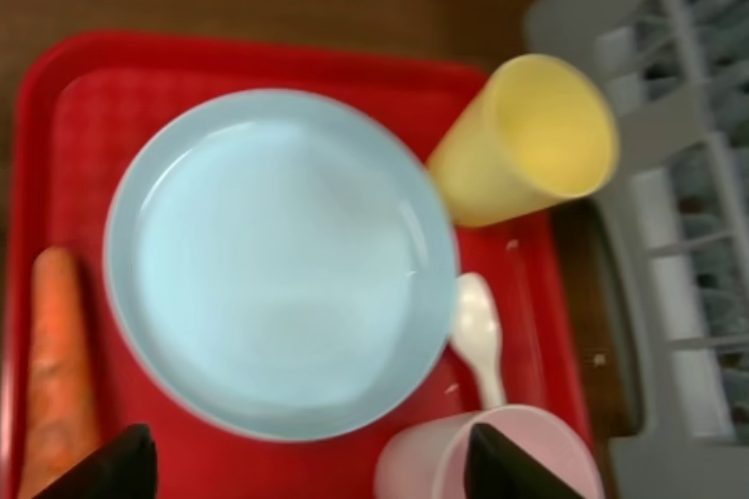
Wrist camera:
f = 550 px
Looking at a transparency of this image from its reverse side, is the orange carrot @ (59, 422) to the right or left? right
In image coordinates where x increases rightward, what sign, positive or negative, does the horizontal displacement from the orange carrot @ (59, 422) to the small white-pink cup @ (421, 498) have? positive
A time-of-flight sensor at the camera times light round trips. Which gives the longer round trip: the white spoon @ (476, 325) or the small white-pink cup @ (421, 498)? the white spoon
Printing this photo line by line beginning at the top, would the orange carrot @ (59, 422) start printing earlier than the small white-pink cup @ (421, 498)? yes
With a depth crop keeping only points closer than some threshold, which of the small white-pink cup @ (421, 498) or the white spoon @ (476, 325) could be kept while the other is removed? the small white-pink cup
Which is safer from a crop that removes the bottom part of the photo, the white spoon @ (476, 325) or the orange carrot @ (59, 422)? the white spoon
